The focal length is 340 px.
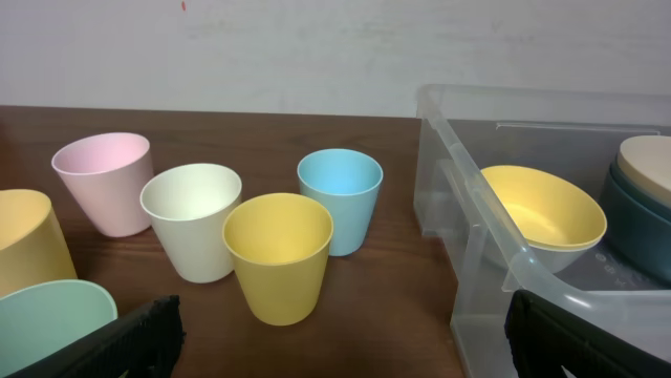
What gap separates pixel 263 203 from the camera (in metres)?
0.266

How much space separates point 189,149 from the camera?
48.8 cm

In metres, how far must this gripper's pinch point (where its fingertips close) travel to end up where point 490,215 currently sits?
0.120

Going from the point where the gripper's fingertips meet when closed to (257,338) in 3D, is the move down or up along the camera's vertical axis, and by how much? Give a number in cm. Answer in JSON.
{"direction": "down", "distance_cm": 8.0}

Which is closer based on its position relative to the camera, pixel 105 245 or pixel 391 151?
pixel 105 245

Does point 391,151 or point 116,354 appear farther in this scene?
point 391,151

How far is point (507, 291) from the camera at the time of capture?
0.541 ft

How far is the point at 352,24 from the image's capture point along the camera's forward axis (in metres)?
0.522

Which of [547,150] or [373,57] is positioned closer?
[547,150]

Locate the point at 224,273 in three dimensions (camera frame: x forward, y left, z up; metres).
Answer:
(0.299, 0.100, -0.073)

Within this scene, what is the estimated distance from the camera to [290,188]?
0.423 metres

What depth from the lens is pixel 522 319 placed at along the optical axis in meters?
0.087

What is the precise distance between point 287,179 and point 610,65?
57.7cm

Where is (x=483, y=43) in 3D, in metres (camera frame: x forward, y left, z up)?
(0.544, -0.234, 0.235)

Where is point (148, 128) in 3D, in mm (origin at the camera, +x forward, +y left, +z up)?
(533, 299, 96)

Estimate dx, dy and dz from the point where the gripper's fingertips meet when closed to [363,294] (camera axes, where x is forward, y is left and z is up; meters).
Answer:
(0.203, -0.023, -0.058)

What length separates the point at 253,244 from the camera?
10.67 inches

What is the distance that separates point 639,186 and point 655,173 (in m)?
0.016

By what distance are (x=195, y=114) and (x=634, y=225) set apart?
0.604 meters

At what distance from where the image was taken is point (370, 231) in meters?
0.365

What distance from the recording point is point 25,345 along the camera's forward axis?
7.76 inches

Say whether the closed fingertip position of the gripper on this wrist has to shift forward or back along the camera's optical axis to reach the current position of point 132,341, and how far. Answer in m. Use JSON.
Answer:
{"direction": "back", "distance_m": 0.022}

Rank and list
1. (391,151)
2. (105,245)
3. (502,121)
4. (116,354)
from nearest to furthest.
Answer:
(116,354)
(105,245)
(502,121)
(391,151)

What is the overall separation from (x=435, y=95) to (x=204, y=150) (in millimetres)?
326

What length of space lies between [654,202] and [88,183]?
477 mm

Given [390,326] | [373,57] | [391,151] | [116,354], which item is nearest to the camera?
[116,354]

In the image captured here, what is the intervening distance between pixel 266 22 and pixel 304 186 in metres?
0.353
